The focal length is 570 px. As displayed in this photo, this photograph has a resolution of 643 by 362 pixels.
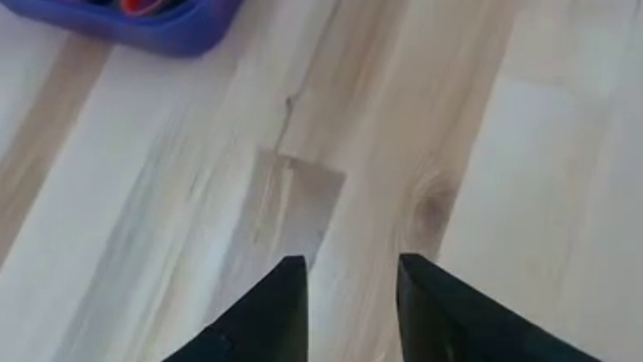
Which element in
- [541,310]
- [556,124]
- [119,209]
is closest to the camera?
[541,310]

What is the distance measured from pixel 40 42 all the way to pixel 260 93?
122 mm

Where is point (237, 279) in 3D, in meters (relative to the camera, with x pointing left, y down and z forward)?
(0.033, 0.039, 0.222)

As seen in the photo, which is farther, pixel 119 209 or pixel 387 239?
pixel 119 209

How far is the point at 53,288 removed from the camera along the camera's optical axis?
0.235 metres

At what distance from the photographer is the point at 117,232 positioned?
23.8 cm

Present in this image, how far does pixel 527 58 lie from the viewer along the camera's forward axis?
23.1cm

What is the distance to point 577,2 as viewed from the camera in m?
0.234

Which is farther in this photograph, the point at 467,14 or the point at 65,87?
the point at 65,87

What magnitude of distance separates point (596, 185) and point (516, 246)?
0.038 m

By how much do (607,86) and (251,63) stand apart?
0.480 ft

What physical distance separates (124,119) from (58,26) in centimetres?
6.9

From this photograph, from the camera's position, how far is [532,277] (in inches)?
8.03

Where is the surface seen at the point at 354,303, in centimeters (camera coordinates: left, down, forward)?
(-1.2, 4.6, 21.2)

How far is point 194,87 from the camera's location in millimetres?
254

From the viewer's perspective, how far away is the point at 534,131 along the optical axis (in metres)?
0.221

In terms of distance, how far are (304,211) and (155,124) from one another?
0.081 meters

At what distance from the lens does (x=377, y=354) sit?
0.205 meters

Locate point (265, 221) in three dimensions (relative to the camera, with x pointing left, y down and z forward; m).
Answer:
(0.023, 0.017, 0.228)

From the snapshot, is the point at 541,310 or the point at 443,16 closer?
the point at 541,310

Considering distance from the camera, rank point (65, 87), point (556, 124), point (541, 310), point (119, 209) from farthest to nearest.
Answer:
1. point (65, 87)
2. point (119, 209)
3. point (556, 124)
4. point (541, 310)

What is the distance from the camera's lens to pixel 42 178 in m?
0.253

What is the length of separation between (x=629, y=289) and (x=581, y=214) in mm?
30
